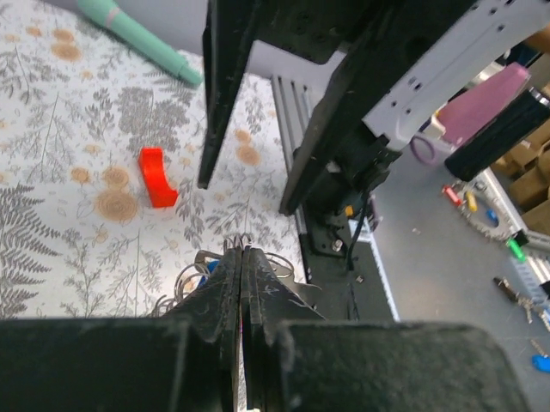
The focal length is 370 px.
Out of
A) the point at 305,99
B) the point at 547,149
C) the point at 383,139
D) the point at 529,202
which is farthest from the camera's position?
the point at 547,149

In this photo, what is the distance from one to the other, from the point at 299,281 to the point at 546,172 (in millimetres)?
3156

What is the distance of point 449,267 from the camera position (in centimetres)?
61.6

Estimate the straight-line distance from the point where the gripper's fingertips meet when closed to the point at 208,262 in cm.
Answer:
27.7

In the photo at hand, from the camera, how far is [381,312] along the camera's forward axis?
485 mm

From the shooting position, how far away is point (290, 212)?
15.8 cm

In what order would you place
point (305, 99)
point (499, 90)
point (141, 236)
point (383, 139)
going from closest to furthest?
point (141, 236), point (383, 139), point (305, 99), point (499, 90)

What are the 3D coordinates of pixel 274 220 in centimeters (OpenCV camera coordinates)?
(-0.2, 1.9, 50.4)

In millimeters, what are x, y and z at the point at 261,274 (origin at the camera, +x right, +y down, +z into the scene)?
(-4, 20, 108)

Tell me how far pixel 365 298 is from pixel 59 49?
553mm

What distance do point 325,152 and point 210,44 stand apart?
0.08m

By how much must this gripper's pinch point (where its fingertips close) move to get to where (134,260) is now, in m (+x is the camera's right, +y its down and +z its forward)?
(-0.135, 0.037, 0.226)

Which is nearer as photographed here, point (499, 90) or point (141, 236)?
point (141, 236)

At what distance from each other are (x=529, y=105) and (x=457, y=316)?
1.385ft

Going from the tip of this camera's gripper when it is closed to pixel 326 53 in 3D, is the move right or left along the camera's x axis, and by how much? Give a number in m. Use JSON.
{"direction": "right", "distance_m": 0.035}

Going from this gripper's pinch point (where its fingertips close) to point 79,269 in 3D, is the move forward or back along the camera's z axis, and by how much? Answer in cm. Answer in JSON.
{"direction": "forward", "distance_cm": 19.5}

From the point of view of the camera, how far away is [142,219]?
0.41 m

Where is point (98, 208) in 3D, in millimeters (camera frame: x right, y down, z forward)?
(-194, 2, 392)

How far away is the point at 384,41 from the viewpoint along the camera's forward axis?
12.2 centimetres

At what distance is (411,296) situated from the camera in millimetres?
530

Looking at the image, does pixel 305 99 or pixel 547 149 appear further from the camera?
pixel 547 149

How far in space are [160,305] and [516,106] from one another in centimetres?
72.3

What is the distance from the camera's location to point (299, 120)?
2.227 feet

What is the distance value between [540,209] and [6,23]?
308.4cm

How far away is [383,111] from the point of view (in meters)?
0.43

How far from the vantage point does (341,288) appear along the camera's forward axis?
18.90 inches

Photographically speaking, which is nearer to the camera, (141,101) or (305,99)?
(141,101)
